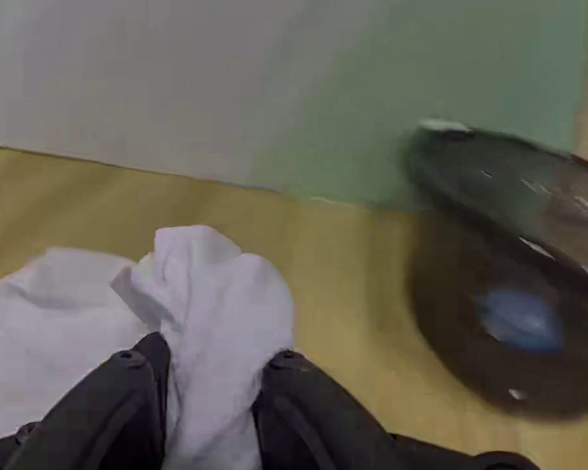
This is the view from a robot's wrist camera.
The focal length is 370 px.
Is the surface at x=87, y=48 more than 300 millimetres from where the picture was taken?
Yes
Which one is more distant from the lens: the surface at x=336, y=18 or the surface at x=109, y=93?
The surface at x=109, y=93
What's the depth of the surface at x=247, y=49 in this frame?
About 467 millimetres
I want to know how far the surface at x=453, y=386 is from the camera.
About 269 millimetres
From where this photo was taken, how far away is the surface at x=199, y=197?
About 497 millimetres
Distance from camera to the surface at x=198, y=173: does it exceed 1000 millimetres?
No
